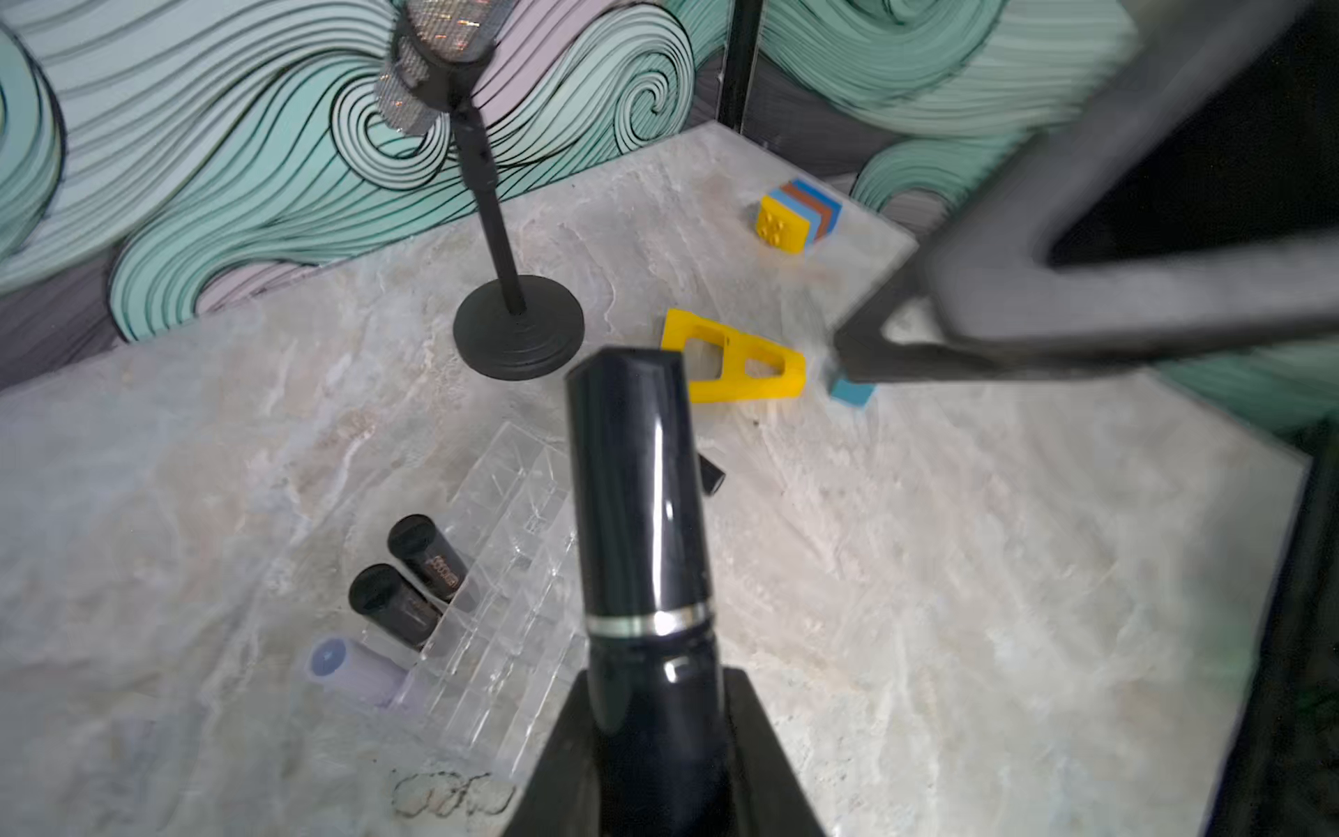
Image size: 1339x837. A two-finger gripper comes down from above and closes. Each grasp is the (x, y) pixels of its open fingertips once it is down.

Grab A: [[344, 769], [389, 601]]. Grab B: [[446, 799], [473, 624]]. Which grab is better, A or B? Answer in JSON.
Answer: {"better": "A", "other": "misses"}

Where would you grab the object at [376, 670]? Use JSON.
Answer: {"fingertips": [[338, 731], [398, 628]]}

